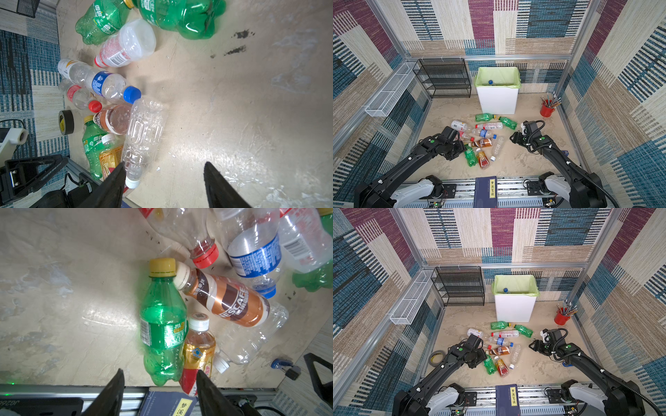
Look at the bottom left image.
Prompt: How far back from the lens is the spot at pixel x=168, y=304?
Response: About 12.7 cm

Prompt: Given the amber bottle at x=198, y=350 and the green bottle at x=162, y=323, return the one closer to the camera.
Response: The green bottle

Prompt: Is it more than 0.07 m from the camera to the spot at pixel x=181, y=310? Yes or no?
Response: Yes

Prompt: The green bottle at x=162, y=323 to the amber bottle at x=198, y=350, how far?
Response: About 8.4 cm

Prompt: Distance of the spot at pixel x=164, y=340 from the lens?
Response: About 13.1 cm

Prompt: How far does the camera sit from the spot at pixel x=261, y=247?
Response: About 14.2 cm

